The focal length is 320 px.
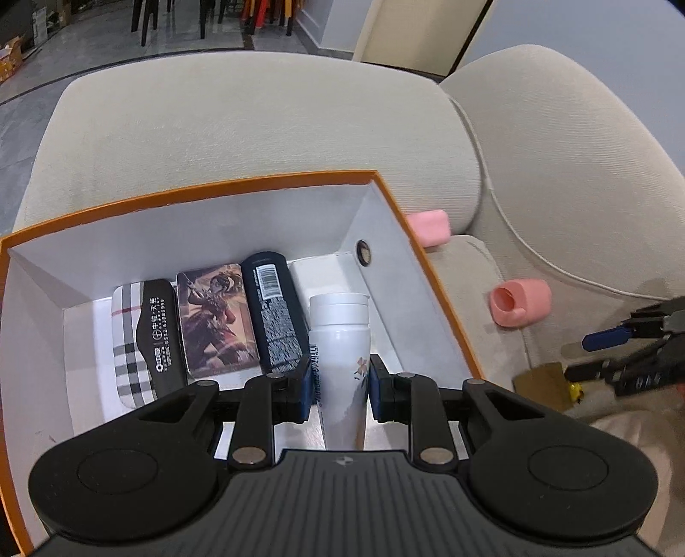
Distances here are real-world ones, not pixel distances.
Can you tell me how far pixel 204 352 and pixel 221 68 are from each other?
1.096 ft

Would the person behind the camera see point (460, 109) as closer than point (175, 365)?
No

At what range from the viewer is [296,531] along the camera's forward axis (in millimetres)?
46

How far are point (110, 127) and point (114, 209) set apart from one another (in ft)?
0.62

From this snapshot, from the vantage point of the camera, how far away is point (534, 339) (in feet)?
1.15

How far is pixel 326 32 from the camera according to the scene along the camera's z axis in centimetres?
142.3

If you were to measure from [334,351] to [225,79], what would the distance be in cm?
35.7

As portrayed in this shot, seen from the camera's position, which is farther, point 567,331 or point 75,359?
point 567,331

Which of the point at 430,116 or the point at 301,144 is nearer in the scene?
the point at 301,144

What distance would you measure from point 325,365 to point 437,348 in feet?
0.38

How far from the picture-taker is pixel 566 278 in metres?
0.32

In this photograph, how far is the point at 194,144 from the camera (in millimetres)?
277

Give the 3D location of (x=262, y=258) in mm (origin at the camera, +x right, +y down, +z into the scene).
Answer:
(-67, -32, 262)

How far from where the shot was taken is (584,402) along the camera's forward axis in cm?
28.2

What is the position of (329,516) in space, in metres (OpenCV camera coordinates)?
(-0.003, 0.041, 0.050)

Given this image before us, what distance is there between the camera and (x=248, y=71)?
31.1 cm

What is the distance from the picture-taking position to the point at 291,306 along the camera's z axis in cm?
24.8

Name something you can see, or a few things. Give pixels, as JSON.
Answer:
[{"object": "orange box", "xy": [410, 239]}]
